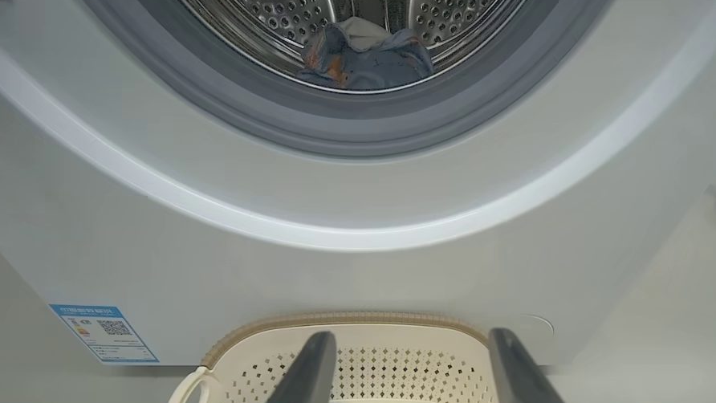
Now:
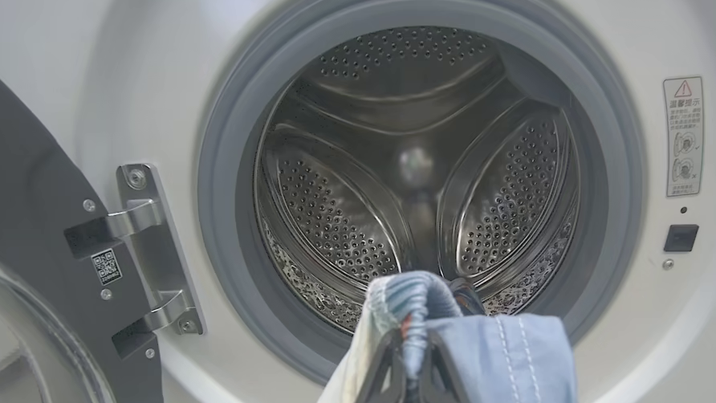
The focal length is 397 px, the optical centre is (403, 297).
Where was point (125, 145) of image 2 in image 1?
out of view
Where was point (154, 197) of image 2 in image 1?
out of view
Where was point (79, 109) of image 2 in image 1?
out of view
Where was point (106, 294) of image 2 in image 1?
out of view
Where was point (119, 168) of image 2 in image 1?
out of view
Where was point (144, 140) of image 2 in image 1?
out of view
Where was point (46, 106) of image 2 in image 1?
out of view
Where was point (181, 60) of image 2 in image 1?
out of view
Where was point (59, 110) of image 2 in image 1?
out of view
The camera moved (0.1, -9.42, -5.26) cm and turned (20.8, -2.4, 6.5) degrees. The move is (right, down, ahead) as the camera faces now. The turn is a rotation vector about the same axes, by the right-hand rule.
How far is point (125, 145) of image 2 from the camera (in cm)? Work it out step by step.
In image 1: out of view, so can't triangulate
Depth ≈ 25.5 cm
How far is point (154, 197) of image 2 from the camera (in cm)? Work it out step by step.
In image 1: out of view, so can't triangulate
Depth ≈ 26.9 cm
